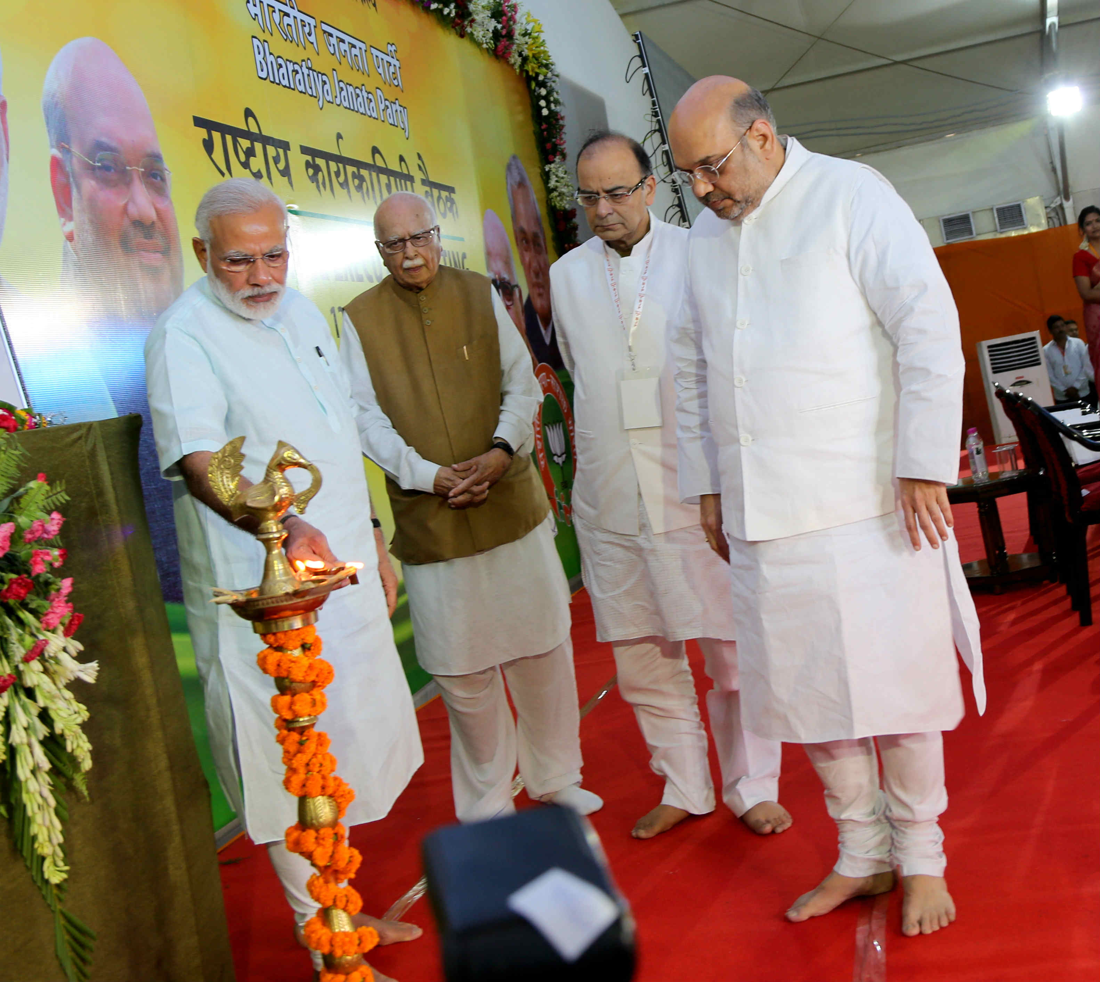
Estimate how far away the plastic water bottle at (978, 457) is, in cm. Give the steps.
Opposite edges: (971, 427), (981, 481)
Physical size ≈ 27.2 cm
Apparent size = √((981 − 971)² + (481 − 427)²) = 55 px
Focal length ≈ 1020 px
Distance = focal length × physical size / apparent size = 1020 × 27.2 / 55 = 504.4 cm
